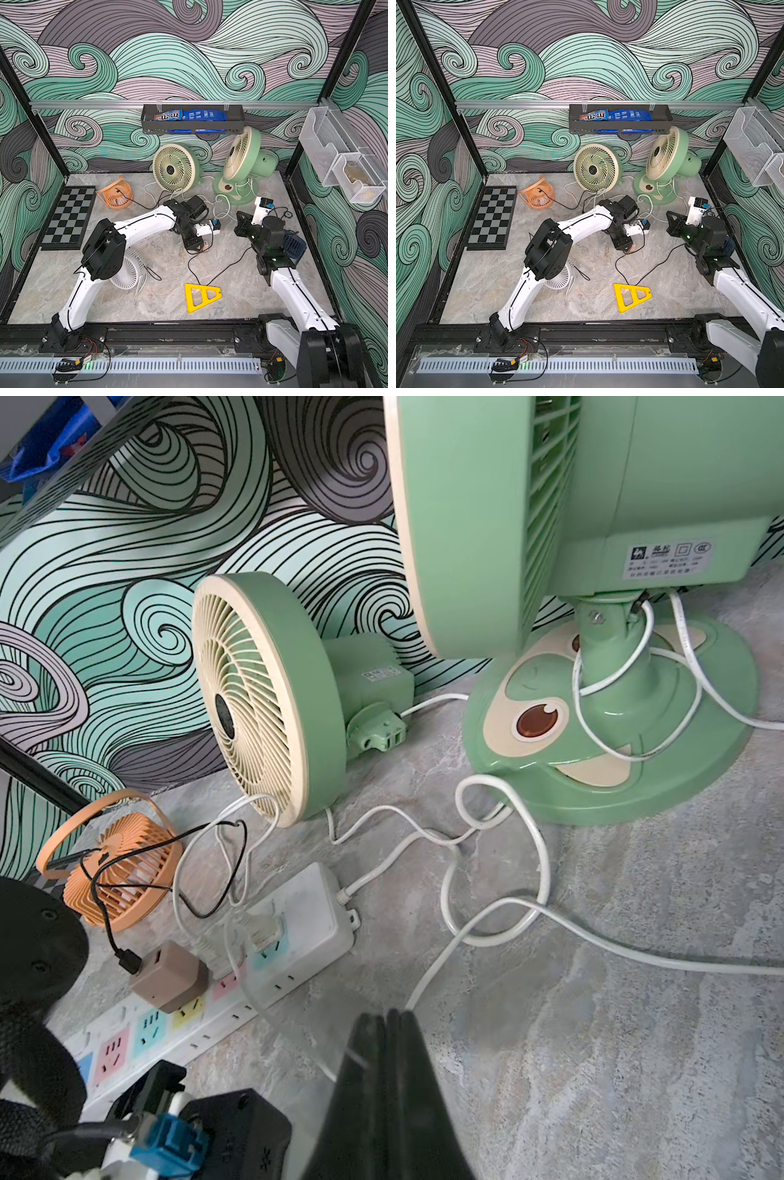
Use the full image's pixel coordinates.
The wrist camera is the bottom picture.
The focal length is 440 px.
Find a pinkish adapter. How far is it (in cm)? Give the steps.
Position in the image: (167, 974)
Edges: (142, 960), (198, 997)
Size in the image = √((198 − 142)² + (997 − 960)²) = 67 px
True size ≈ 5.3 cm
Depth = focal length × true size ÷ size in the image = 440 × 5.3 ÷ 67 = 34.8 cm
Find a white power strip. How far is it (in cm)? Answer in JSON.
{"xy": [207, 1011], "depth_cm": 35.7}
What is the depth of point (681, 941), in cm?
25.5
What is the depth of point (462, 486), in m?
0.15
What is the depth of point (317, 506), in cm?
43.6
